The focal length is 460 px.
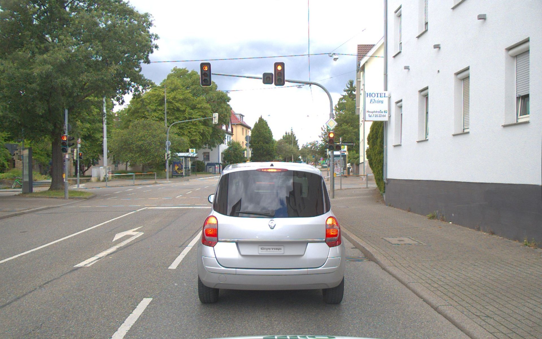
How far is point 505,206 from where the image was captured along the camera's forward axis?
352 inches

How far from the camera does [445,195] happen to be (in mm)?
11670

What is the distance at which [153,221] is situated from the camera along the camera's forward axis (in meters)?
12.9

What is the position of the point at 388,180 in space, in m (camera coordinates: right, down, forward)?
(4.06, 0.47, 16.44)

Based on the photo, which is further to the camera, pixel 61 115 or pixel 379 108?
pixel 61 115

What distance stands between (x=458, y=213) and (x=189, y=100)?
55.8 meters

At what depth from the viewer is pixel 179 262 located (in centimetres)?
732

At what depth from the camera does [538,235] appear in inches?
311

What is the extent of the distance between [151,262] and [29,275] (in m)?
1.73

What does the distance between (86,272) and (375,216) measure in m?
8.42

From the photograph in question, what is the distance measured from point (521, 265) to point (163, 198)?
18.9 meters

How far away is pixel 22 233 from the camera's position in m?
11.3

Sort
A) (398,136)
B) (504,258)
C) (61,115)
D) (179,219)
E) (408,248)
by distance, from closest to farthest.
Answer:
(504,258) → (408,248) → (179,219) → (398,136) → (61,115)

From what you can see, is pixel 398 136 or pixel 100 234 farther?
pixel 398 136

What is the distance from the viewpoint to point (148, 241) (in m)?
9.36

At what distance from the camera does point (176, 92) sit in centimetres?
6401

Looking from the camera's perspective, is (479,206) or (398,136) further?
(398,136)

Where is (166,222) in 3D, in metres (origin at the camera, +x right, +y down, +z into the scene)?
(-3.00, 1.47, 12.58)

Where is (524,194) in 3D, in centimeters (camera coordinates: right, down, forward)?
(455, 48, 832)

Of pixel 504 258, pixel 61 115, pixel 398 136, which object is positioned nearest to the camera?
pixel 504 258

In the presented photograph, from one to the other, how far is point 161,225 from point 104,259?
14.3 feet

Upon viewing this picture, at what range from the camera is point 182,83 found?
69166 millimetres

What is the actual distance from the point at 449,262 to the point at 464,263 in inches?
8.5
